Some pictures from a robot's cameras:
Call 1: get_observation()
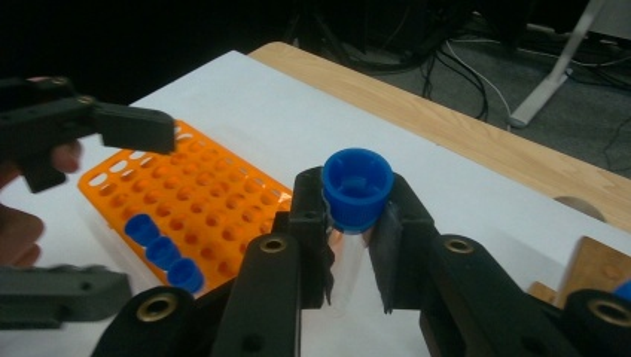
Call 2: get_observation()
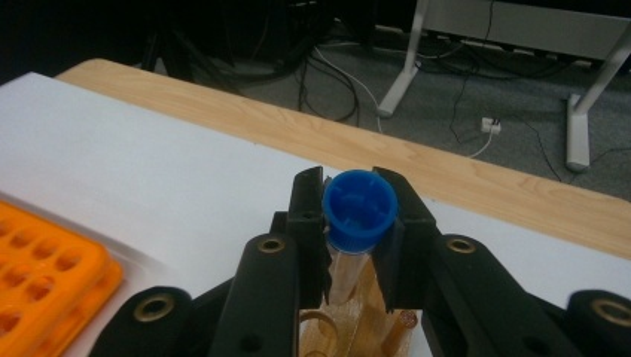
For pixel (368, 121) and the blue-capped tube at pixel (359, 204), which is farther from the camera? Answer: pixel (368, 121)
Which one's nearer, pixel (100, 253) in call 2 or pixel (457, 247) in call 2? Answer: pixel (457, 247) in call 2
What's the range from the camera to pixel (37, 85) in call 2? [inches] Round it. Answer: 18
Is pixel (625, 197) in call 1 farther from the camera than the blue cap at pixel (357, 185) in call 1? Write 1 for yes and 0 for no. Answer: 1
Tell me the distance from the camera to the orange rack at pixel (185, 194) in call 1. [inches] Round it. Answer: 12
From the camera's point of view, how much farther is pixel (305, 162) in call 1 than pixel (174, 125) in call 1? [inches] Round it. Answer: 8
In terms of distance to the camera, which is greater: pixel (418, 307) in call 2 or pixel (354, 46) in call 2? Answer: pixel (354, 46) in call 2
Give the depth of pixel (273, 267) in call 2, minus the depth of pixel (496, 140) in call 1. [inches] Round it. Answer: -14
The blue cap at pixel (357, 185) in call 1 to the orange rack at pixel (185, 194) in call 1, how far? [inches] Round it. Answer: 10
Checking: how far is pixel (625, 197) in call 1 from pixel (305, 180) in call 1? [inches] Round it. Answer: 16
